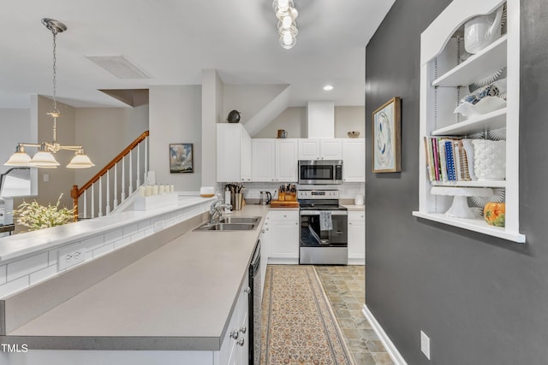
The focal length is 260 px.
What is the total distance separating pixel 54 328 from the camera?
768 millimetres

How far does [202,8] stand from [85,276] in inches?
79.7

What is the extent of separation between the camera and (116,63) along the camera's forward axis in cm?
306

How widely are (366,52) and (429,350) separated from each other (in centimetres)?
250

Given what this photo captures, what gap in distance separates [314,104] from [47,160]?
11.8 feet

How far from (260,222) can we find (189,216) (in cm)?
68

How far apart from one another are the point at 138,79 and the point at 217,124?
1288 millimetres

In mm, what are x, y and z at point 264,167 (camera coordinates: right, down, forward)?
(-162, -253, 4324)

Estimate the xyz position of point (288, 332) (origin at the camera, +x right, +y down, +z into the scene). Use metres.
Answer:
(0.12, 1.26, 2.20)

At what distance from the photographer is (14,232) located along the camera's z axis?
4.01 m

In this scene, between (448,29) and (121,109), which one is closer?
(448,29)

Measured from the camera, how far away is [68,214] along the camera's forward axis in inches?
91.1

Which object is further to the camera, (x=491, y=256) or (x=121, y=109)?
(x=121, y=109)

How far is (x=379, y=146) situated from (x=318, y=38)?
123cm

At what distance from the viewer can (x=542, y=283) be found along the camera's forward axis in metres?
0.84

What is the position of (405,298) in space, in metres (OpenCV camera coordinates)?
(0.86, 0.76, 1.73)

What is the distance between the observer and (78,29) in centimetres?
235

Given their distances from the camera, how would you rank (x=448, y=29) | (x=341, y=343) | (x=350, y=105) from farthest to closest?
(x=350, y=105) > (x=341, y=343) > (x=448, y=29)

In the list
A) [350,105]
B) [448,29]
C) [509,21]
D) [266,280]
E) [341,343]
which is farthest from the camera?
[350,105]

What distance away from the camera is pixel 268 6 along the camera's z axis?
6.72 feet

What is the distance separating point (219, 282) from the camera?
43.0 inches

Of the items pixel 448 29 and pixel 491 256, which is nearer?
pixel 491 256

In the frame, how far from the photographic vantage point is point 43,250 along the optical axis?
87 centimetres
